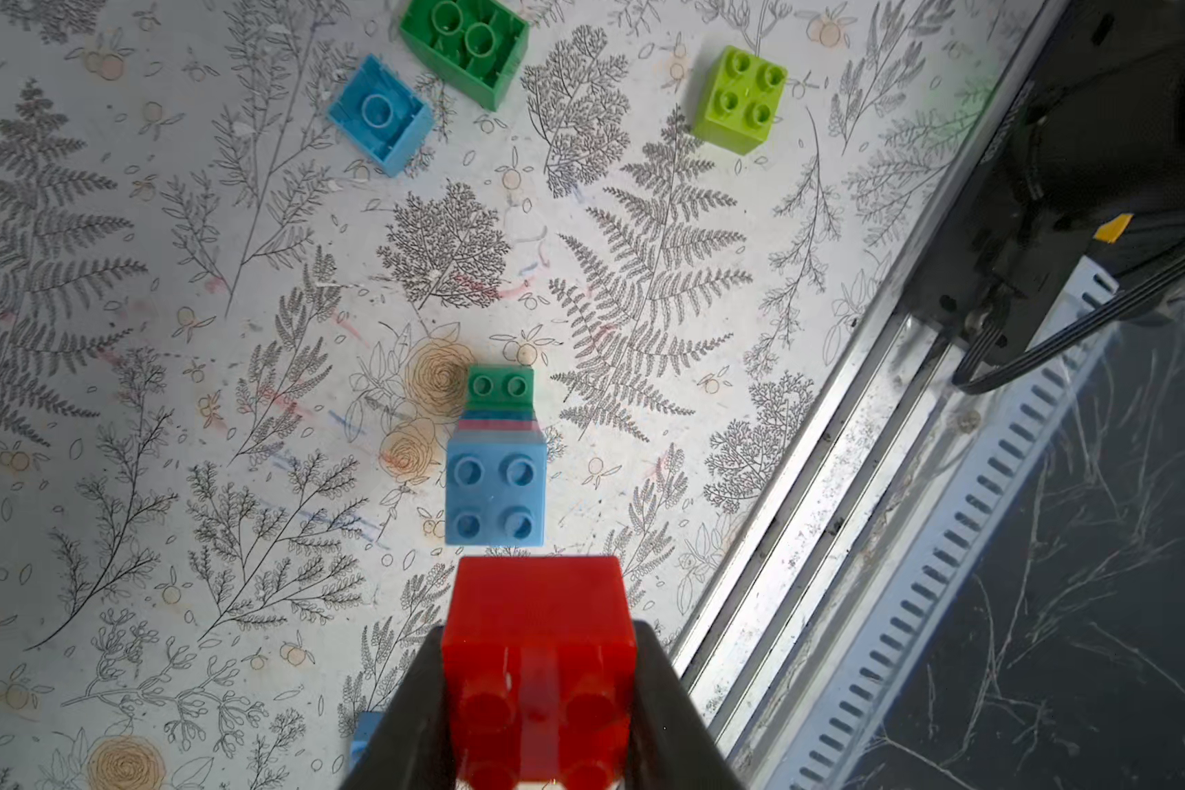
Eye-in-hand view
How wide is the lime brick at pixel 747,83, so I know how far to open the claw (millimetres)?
Around 34 mm, I'd say.
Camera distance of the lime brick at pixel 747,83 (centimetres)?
Somewhere near 21.4 cm.
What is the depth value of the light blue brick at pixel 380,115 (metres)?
I'd estimate 0.205 m.
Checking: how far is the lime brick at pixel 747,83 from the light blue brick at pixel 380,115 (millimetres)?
Just about 167 mm.
